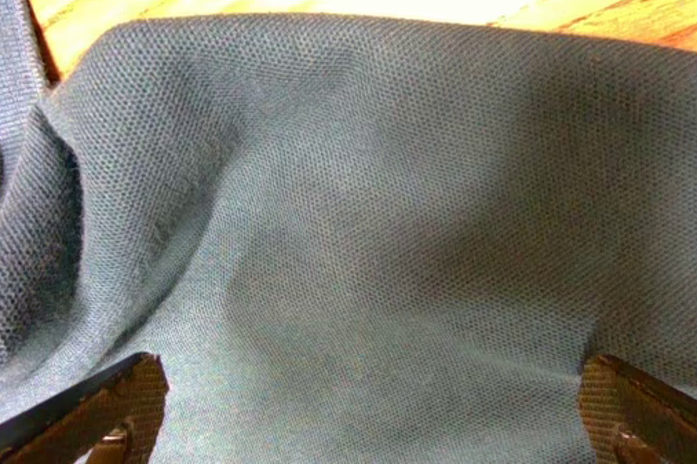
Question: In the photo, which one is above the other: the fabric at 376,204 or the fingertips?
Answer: the fabric at 376,204

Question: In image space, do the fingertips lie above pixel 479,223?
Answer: no

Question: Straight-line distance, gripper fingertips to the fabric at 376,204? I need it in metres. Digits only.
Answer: 0.039

